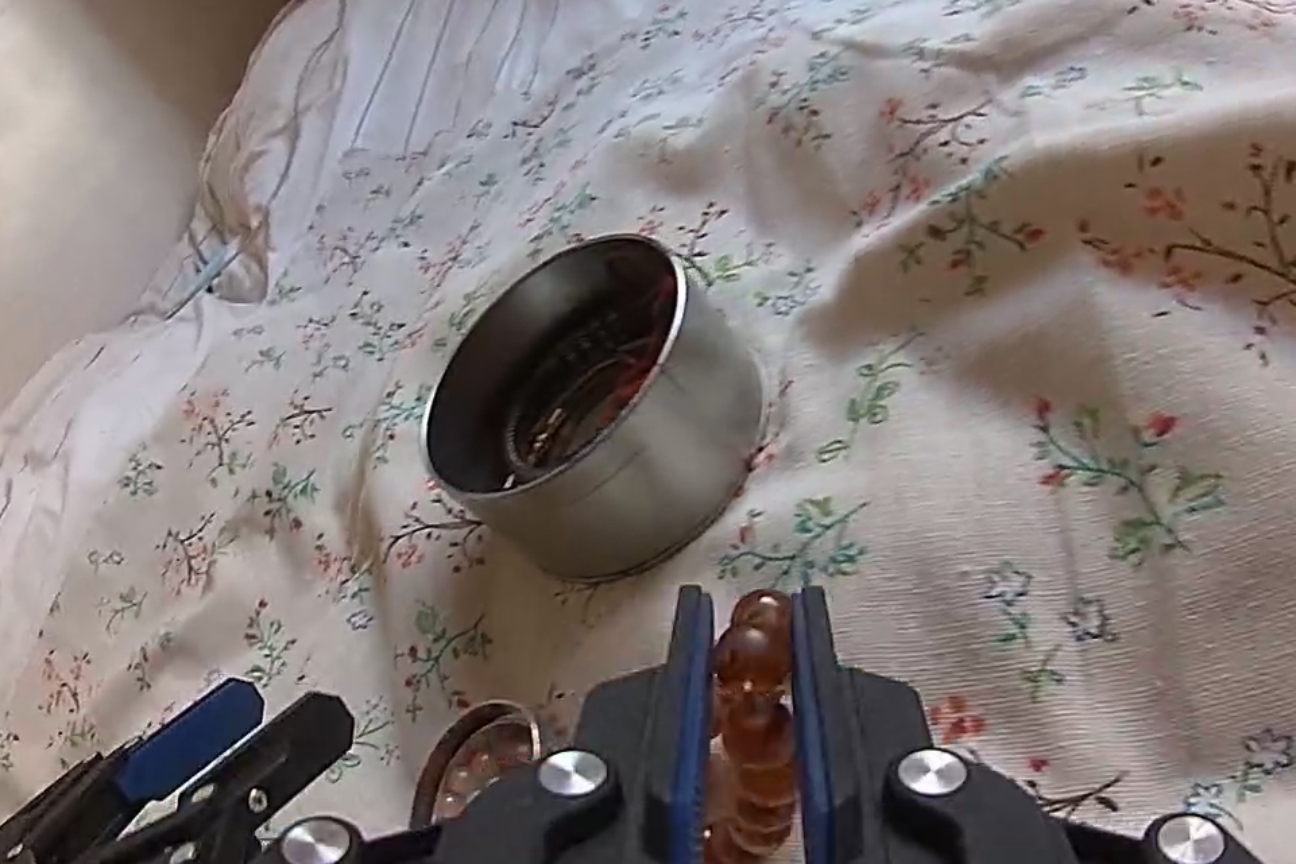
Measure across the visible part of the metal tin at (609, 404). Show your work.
Actual size ≈ 8.7 cm
Edge pixels: (489, 525), (711, 303)
Apparent size = sqrt((711 - 489)^2 + (525 - 303)^2) = 314 px
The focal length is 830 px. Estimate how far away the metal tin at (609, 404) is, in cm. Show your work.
Depth = focal length * actual size / apparent size = 830 * 8.7 / 314 = 23.0 cm
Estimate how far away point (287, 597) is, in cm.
35.8
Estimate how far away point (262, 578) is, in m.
0.36
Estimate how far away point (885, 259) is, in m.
0.23
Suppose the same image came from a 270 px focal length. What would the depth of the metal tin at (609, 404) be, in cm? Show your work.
Depth = focal length * actual size / apparent size = 270 * 8.7 / 314 = 7.5 cm
